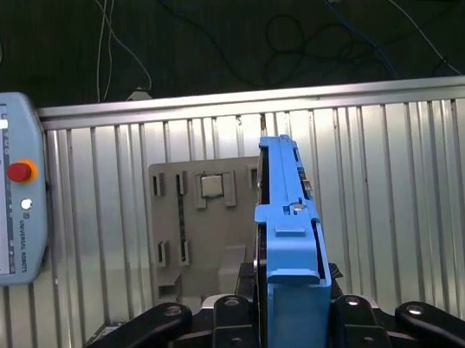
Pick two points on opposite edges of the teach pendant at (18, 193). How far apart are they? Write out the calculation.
Physical span ≈ 29.5 cm
Edges: (18, 93), (18, 284)
Span in the image = 284 - 93 = 191 px
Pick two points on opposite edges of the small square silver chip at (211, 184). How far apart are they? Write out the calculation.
Physical span ≈ 3.4 cm
Edges: (211, 175), (212, 196)
Span in the image = √((212 - 211)² + (196 - 175)²) = 21 px
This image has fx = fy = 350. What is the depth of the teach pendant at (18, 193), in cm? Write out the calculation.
Depth = focal length · physical span / span in the image = 350 · 29.5 / 191 = 54.1 cm
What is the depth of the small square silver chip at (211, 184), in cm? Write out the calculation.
Depth = focal length · physical span / span in the image = 350 · 3.4 / 21 = 56.7 cm
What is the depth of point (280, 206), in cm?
14.2
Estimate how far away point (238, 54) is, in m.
1.405
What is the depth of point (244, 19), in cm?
140.4
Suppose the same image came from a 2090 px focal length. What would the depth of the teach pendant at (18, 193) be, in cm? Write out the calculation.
Depth = focal length · physical span / span in the image = 2090 · 29.5 / 191 = 322.8 cm
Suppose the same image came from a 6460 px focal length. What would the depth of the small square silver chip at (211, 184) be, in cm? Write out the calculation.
Depth = focal length · physical span / span in the image = 6460 · 3.4 / 21 = 1045.9 cm
